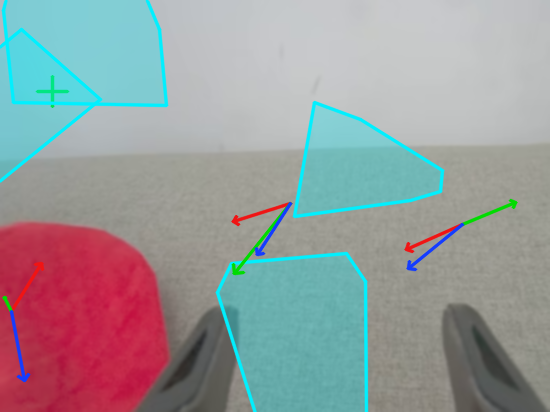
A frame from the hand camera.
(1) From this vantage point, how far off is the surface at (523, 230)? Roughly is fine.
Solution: Somewhere near 29 cm.
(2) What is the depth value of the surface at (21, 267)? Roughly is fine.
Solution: 23 cm.
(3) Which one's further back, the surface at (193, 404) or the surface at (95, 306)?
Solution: The surface at (95, 306) is further.
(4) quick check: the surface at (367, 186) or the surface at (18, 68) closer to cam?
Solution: The nearer one is the surface at (367, 186).
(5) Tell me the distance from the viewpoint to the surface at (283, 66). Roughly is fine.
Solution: 55 cm or so.
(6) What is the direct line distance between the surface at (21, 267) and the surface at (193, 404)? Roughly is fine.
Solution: The distance is about 17 cm.
